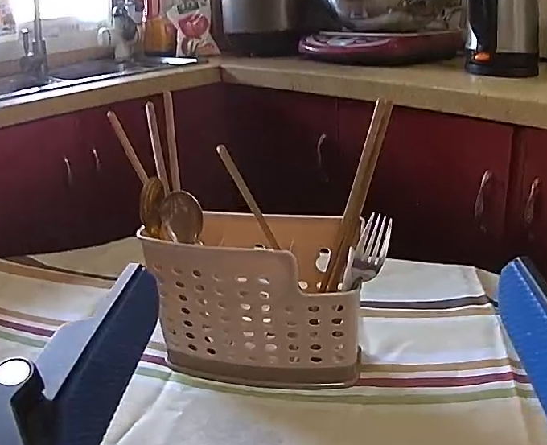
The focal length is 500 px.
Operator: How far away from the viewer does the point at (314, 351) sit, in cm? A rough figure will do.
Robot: About 42 cm.
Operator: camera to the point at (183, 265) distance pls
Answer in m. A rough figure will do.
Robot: About 0.40 m.
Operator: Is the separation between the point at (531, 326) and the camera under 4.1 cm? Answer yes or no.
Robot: No.
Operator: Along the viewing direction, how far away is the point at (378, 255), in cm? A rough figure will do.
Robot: About 38 cm.
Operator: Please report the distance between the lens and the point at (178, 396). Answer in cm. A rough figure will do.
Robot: About 43 cm.
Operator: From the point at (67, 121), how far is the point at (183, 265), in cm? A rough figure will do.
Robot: About 65 cm.
